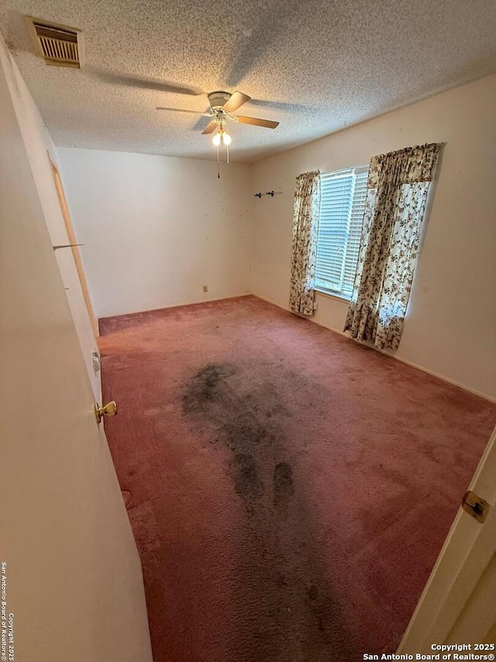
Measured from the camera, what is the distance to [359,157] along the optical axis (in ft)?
9.41

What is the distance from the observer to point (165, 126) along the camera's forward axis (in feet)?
8.86

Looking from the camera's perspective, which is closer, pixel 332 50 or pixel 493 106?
pixel 332 50

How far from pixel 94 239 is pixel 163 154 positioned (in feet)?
5.23

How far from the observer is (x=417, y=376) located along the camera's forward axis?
2562 millimetres

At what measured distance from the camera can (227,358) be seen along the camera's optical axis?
297cm

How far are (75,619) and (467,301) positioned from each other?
114 inches

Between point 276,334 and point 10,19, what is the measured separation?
10.4 feet

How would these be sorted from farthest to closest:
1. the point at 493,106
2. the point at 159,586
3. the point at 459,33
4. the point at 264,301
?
the point at 264,301 → the point at 493,106 → the point at 459,33 → the point at 159,586

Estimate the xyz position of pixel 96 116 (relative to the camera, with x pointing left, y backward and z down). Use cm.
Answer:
(140, -243, -198)

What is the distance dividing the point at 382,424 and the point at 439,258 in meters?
1.58

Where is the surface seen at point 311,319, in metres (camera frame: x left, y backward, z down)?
(-0.96, -3.98, -0.18)

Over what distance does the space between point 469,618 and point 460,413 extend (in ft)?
6.52

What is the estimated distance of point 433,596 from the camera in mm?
619

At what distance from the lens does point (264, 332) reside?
363cm

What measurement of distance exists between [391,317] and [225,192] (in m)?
3.46

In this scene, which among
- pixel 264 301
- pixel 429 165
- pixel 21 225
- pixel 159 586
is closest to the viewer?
pixel 21 225

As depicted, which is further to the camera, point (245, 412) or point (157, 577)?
point (245, 412)

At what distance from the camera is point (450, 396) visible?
2.27 m

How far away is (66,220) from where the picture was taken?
2807 millimetres

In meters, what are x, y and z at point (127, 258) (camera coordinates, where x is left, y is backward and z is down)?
(1.90, -4.14, -1.14)

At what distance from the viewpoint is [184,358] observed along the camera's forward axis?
296 cm

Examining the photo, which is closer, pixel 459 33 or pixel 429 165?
pixel 459 33
